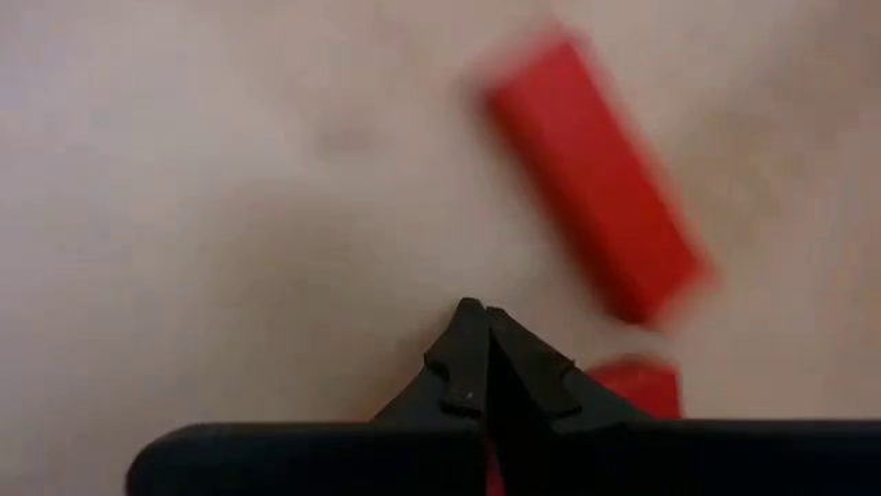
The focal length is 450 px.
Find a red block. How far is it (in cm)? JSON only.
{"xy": [552, 112], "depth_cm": 9.8}
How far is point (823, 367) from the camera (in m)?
0.149
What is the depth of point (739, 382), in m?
0.135
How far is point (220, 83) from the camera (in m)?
0.082
